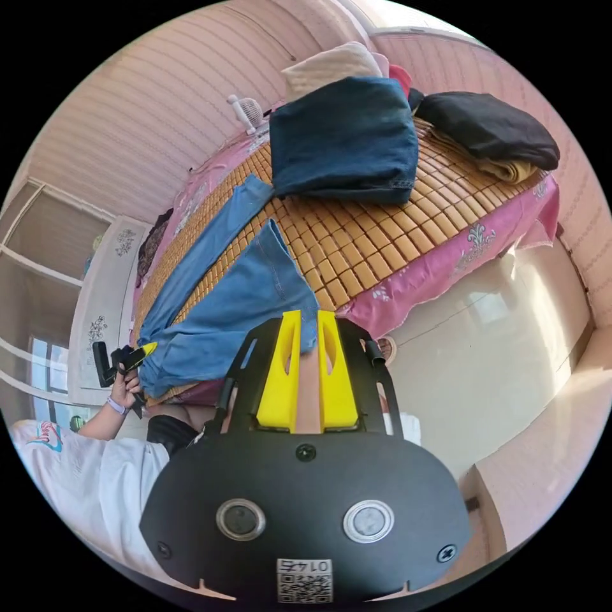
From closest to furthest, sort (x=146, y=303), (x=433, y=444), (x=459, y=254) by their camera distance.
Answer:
(x=459, y=254)
(x=433, y=444)
(x=146, y=303)

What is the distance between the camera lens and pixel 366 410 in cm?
5.9

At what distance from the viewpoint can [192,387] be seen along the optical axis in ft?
1.126

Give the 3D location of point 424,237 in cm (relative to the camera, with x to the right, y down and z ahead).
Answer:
(14.0, -9.0, 17.4)

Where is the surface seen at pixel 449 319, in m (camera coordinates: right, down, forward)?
(0.471, 0.022, 0.479)

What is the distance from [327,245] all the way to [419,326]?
472 mm

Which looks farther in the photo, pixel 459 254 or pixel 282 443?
pixel 459 254

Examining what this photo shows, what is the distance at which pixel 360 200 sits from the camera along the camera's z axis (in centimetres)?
20.2

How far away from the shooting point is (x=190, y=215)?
645 mm

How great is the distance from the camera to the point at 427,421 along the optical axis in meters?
0.435

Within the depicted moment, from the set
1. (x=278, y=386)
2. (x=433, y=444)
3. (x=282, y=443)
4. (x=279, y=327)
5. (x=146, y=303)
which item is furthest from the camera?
(x=146, y=303)

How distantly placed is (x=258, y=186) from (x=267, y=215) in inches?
5.70

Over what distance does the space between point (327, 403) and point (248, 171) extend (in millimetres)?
666

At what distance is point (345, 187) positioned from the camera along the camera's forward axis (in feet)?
0.667

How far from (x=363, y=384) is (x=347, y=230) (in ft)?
0.714

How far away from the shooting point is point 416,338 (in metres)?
0.522

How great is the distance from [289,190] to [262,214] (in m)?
0.108

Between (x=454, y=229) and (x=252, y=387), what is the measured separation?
0.838 ft

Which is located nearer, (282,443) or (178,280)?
(282,443)

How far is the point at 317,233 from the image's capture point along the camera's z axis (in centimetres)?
25.4

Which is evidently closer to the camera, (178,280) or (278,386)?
(278,386)

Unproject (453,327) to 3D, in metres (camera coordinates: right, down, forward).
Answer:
(0.481, 0.049, 0.466)

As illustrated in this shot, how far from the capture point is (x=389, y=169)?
0.159 metres
